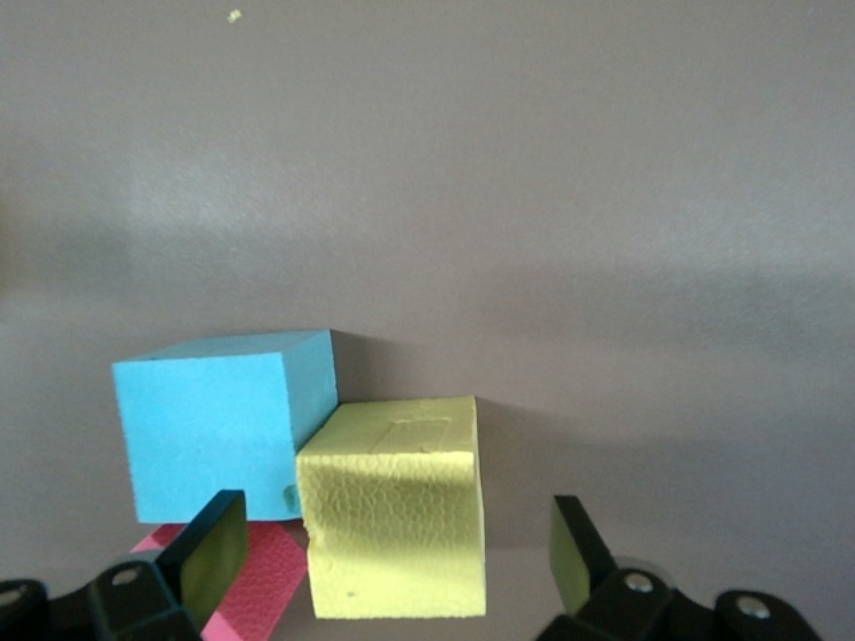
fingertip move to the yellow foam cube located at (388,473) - left 0.004m, up 0.014m and forward 0.004m
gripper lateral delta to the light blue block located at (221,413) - left 0.061m
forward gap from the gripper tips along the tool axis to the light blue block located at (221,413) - 0.014m
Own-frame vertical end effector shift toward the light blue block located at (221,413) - up
